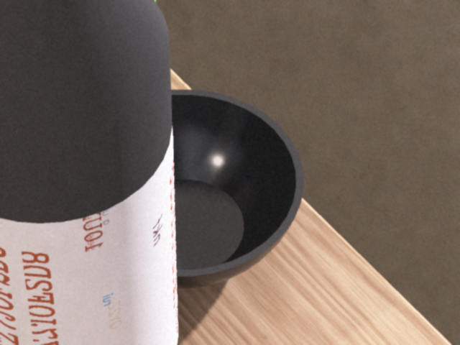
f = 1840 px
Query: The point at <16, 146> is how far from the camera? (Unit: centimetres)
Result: 51.5
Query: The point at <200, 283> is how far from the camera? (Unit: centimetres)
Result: 68.4
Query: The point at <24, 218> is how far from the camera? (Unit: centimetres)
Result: 53.9
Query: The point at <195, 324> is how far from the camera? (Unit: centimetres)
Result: 70.1
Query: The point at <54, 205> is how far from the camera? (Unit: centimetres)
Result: 53.5
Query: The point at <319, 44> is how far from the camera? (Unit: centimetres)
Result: 130.9
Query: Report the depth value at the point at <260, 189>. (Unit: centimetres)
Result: 72.9
